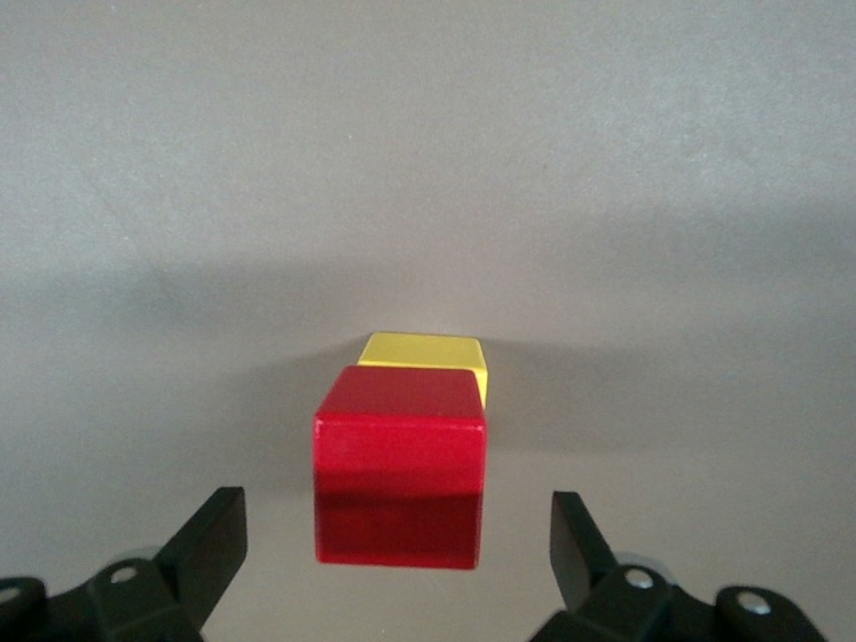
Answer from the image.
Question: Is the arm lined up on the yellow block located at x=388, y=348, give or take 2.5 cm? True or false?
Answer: False

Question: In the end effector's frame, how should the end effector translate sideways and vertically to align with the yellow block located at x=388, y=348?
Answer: 0.8 cm to the left; 4.7 cm up

